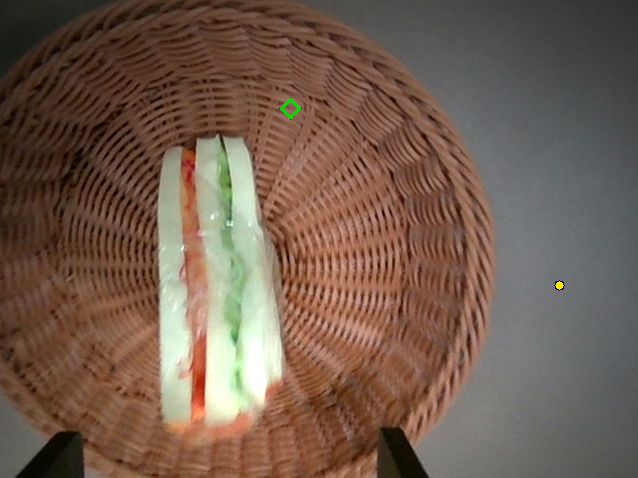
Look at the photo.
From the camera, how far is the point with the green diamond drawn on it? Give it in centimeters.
28.6 centimetres
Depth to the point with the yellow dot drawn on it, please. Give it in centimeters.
32.8 centimetres
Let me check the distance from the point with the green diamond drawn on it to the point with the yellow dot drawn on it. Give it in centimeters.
20.3 centimetres
